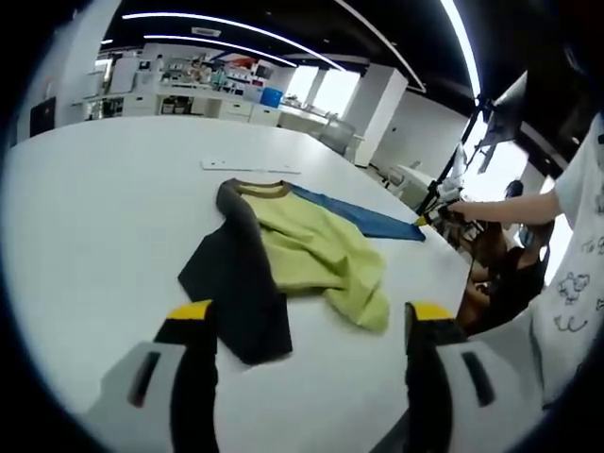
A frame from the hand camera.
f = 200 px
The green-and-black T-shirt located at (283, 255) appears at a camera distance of 28 cm.
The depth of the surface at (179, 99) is 329 cm.
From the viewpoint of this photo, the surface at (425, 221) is 57 cm away.
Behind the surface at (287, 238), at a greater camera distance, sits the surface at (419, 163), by 262 cm.
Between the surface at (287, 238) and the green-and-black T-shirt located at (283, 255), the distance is 4 cm.
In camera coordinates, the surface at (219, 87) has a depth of 460 cm.
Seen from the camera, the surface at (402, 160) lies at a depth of 462 cm.
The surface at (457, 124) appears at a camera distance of 340 cm.
